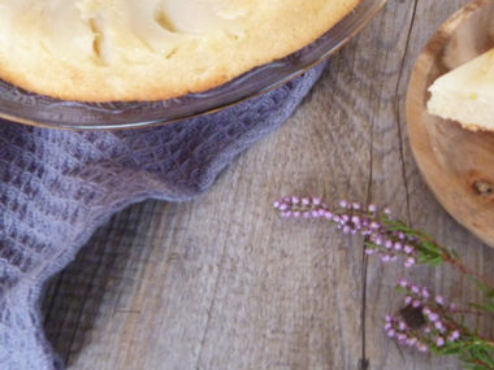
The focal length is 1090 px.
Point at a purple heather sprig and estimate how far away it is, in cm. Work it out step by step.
Location: (362, 225)
Endpoints: (282, 197), (436, 253)
Apparent span = √((436 - 282)² + (253 - 197)²) = 164 px
Real span ≈ 8.2 cm
Depth = focal length × real span / apparent span = 1090 × 8.2 / 164 = 54.5 cm
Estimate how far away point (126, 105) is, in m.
0.55
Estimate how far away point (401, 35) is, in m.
0.64
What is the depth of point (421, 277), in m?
0.53
